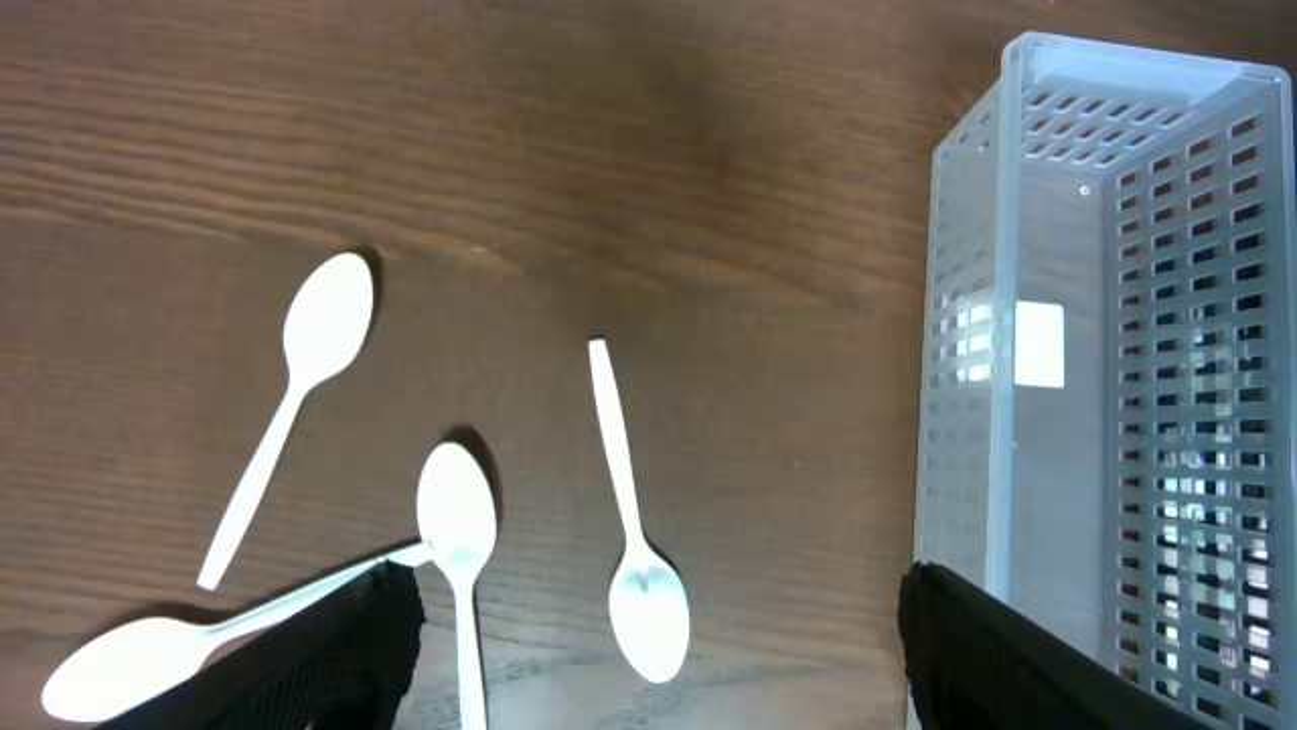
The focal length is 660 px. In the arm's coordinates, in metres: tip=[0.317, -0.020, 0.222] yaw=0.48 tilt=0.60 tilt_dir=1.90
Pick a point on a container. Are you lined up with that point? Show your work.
Container: pixel (1105, 485)
Where the gripper would land, going straight down: (600, 500)
Offset right in the image ≈ 0.266 m
Offset up in the image ≈ 0.009 m
Image right, in the arm's axes = (cos(yaw), sin(yaw)) = (cos(0.48), sin(0.48)) = (0.887, 0.462)
Image up, in the arm's axes = (-sin(yaw), cos(yaw)) = (-0.462, 0.887)
Move = offset right × image right + offset up × image up = 0.266 × (0.887, 0.462) + 0.009 × (-0.462, 0.887) = (0.232, 0.131) m
New position = tip + move = (0.317, -0.020) + (0.232, 0.131) = (0.549, 0.111) m
Length of the move = √(0.232² + 0.131²) = 0.266 m
Lined up (within 0.02 m)? 0.266 ≥ 0.02, so no
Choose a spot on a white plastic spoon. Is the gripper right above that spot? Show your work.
White plastic spoon: pixel (456, 507)
Where the gripper would land, going straight down: (600, 500)
Offset right in the image ≈ -0.068 m
Offset up in the image ≈ -0.004 m
Image right, in the arm's axes = (cos(yaw), sin(yaw)) = (cos(0.48), sin(0.48)) = (0.887, 0.462)
Image up, in the arm's axes = (-sin(yaw), cos(yaw)) = (-0.462, 0.887)
Move = offset right × image right + offset up × image up = -0.068 × (0.887, 0.462) + (-0.004) × (-0.462, 0.887) = (-0.058, -0.035) m
New position = tip + move = (0.317, -0.020) + (-0.058, -0.035) = (0.259, -0.055) m
Length of the move = √((-0.058)² + (-0.035)²) = 0.068 m
Lined up (within 0.02 m)? 0.068 ≥ 0.02, so no
